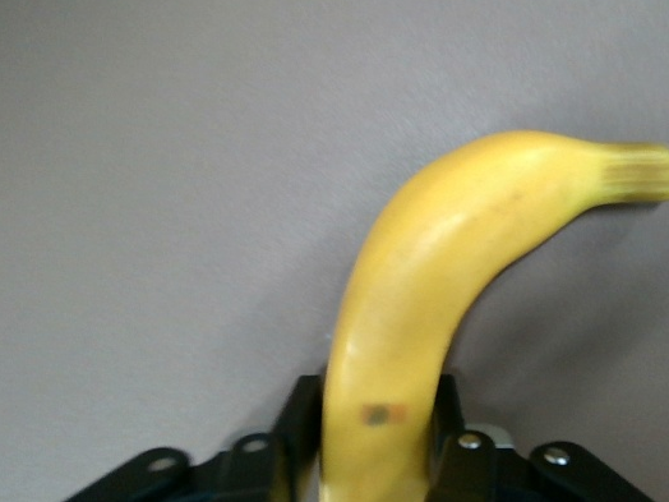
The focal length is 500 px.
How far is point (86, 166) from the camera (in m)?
0.176
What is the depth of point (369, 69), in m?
0.169
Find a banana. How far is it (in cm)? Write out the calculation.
Pixel: (496, 197)
Edge pixels: (322, 459), (580, 141)
Apparent size = sqrt((580 - 322)^2 + (459 - 141)^2) = 409 px
Actual size ≈ 11.7 cm
Distance from the camera = focal length * actual size / apparent size = 500 * 11.7 / 409 = 14.3 cm
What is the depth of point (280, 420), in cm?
13.1
